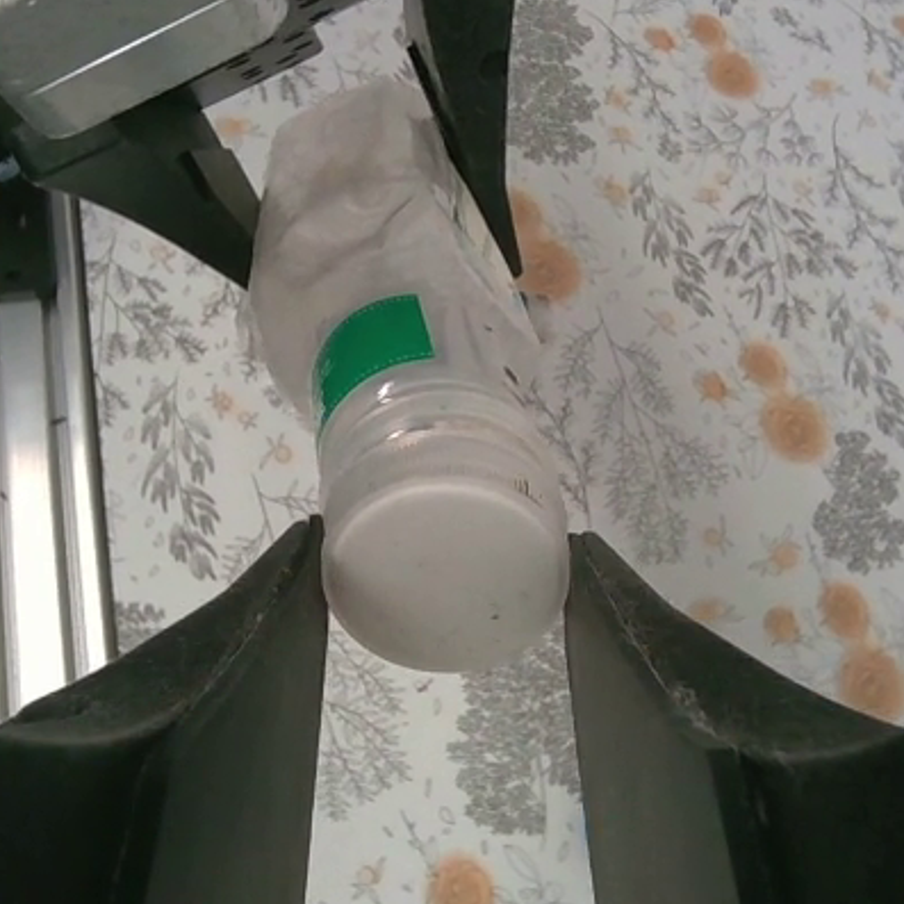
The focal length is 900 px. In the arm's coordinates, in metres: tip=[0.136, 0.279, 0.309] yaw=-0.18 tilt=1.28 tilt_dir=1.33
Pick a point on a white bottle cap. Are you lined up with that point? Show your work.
White bottle cap: at (440, 570)
Spot straight below the gripper: (451, 548)
Offset right in the picture ~ -0.003 m
Offset up in the picture ~ -0.007 m
Picture right, in the arm's axes = (cos(yaw), sin(yaw)) = (cos(-0.18), sin(-0.18)) = (0.984, -0.179)
Picture up, in the arm's axes = (-sin(yaw), cos(yaw)) = (0.179, 0.984)
Move = offset right * picture right + offset up * picture up = -0.003 * (0.984, -0.179) + (-0.007) * (0.179, 0.984) = (-0.004, -0.006) m
Target = tip + move = (0.136, 0.279) + (-0.004, -0.006) = (0.132, 0.273) m
Distance to move = sqrt((-0.004)**2 + (-0.006)**2) = 0.007 m
Lined up (within 0.02 m)? 0.007 < 0.02, so yes
